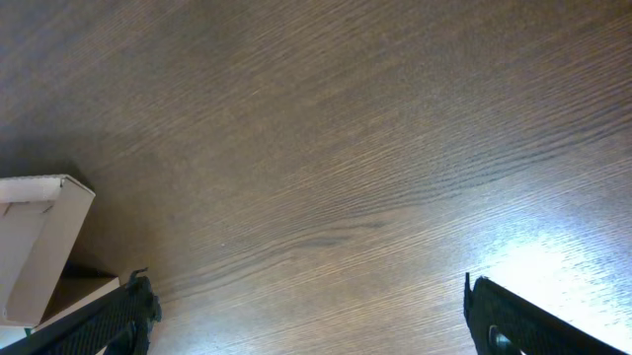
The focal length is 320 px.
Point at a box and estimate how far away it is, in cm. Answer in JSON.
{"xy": [44, 201], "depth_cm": 35.2}
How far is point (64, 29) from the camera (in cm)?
33.8
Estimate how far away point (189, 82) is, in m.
0.323
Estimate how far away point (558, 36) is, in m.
0.260
